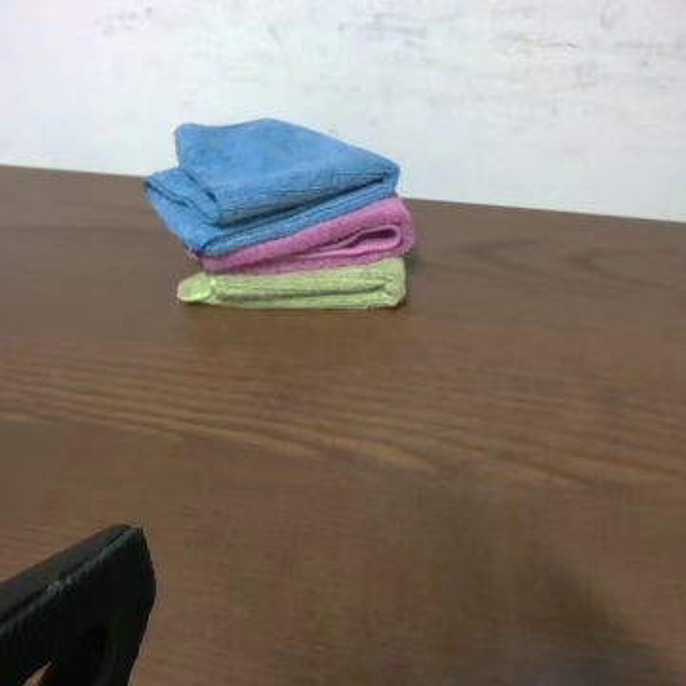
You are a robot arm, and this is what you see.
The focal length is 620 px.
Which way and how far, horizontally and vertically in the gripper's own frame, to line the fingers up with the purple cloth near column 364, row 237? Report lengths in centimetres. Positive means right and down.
(-4.9, 5.7)
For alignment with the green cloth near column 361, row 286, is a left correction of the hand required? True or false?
True.
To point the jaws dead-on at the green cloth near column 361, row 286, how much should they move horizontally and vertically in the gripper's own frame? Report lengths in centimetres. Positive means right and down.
(-4.9, 8.2)
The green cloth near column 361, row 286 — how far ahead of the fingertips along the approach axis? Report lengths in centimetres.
33.4
